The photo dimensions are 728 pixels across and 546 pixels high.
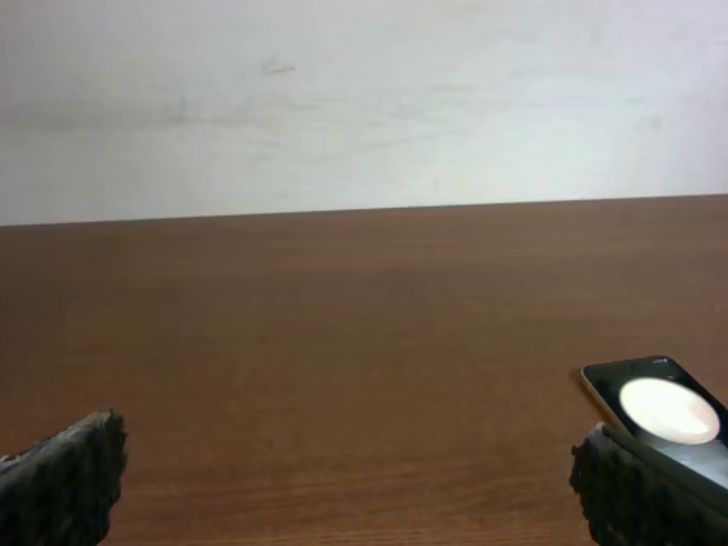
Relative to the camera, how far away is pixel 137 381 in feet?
1.172

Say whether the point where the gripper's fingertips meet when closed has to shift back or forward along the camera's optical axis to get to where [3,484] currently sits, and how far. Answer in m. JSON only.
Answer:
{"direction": "back", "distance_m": 0.030}

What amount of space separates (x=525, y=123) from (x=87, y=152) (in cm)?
51.3

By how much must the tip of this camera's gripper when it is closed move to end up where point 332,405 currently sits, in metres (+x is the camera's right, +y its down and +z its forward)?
(-0.019, 0.056, 0.239)

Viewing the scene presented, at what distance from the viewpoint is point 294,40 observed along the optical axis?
52.0cm

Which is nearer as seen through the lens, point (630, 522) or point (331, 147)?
point (630, 522)

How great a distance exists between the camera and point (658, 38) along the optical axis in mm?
543

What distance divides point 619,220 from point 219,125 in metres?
0.479

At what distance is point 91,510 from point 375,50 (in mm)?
530

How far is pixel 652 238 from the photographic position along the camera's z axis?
54.0cm

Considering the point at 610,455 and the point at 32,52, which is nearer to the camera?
the point at 610,455

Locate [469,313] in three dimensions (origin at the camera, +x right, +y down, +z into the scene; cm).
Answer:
(9.0, 3.4, 42.4)

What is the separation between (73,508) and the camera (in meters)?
0.080

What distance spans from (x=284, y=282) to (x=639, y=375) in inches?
11.99

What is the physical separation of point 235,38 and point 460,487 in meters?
0.478

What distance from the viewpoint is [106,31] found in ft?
1.658

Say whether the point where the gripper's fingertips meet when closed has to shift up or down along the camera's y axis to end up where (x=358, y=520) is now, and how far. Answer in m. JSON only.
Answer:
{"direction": "down", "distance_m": 0.098}

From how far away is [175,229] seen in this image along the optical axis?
1.916ft

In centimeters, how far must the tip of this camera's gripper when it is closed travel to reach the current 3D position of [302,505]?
20.0

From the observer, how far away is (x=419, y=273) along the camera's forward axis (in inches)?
19.06

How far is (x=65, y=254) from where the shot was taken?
53.5 cm

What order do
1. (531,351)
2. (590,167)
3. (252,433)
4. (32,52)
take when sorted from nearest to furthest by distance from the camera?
1. (252,433)
2. (531,351)
3. (32,52)
4. (590,167)

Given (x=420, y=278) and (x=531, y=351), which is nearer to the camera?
(x=531, y=351)

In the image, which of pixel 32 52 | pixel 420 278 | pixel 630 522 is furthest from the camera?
pixel 32 52

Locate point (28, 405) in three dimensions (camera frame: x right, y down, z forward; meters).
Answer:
(-0.234, 0.092, 0.338)

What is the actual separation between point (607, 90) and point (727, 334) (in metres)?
0.314

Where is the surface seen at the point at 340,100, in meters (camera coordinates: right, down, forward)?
(-0.026, -0.194, 0.554)
